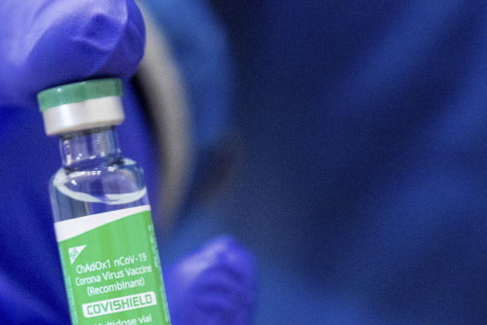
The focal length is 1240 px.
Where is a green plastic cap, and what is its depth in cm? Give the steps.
Pixel: (79, 92)
Opposite edges: (38, 100), (121, 84)
Span in pixels = √((121 - 38)² + (100 - 84)²) = 85 px
Physical span ≈ 1.5 cm
Distance = focal length × physical span / span in pixels = 1240 × 1.5 / 85 = 21.9 cm
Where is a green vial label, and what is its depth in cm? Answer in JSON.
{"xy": [114, 284], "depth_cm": 22.5}
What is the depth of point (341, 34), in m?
0.312
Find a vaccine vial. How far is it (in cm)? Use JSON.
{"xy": [108, 251], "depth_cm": 22.4}
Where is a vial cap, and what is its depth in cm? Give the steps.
Pixel: (82, 105)
Opposite edges: (41, 112), (121, 98)
Span in pixels = √((121 - 41)² + (112 - 98)²) = 81 px
Physical span ≈ 1.5 cm
Distance = focal length × physical span / span in pixels = 1240 × 1.5 / 81 = 23.0 cm
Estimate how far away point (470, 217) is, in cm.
29.5
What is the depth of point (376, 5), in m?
0.303
